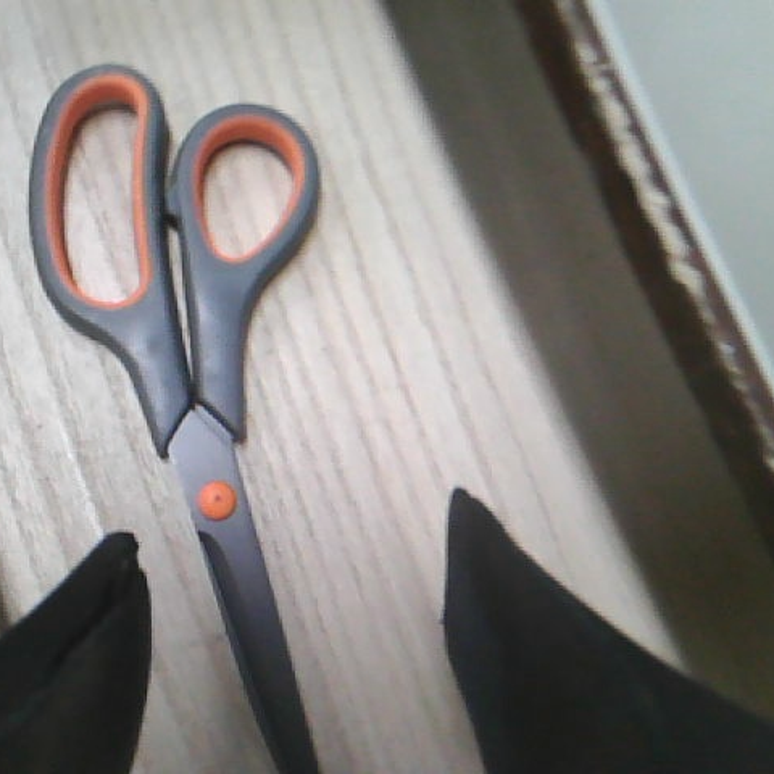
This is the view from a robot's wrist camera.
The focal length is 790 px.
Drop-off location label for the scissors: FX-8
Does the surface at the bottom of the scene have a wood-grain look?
Yes, it has a pale, streaky wood-grain pattern.
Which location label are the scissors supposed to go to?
Location FX-8
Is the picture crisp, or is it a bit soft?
It's a bit soft and grainy, without much fine detail.
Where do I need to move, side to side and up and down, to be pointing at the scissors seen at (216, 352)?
Left 22 mm and up 4 mm.
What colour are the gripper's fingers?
The gripper's fingers are black.
